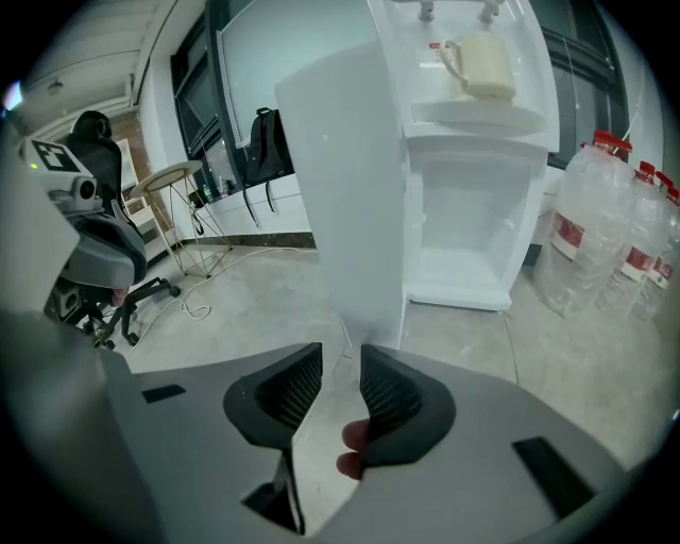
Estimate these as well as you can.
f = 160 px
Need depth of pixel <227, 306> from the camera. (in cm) around 57.4 cm
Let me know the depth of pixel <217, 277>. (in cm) around 81.3 cm
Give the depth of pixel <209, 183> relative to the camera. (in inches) around 59.3 in
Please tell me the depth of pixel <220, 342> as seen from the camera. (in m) around 0.425 m
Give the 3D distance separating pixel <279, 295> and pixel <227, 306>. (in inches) around 9.6 in
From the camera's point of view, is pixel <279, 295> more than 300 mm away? yep
